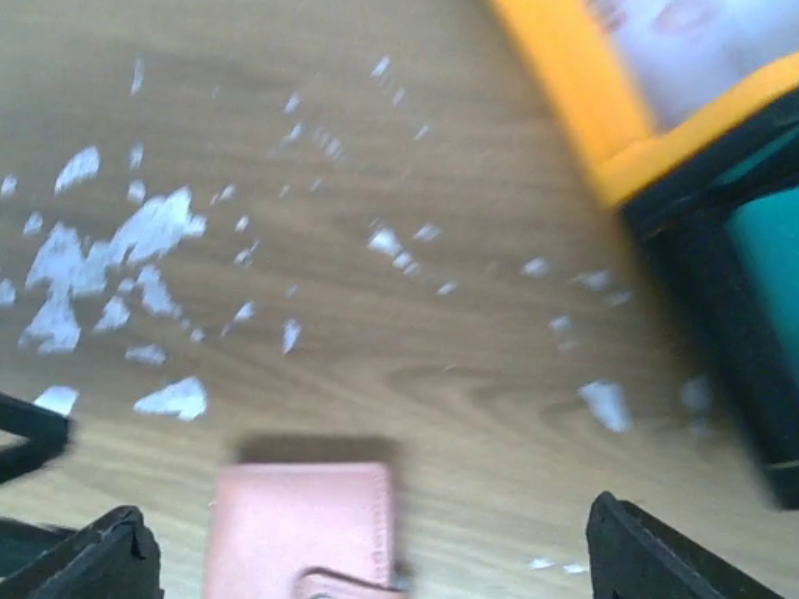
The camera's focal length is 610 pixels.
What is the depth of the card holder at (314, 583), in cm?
24.5
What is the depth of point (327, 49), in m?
0.292
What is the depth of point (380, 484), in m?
0.235
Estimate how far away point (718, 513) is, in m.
0.232
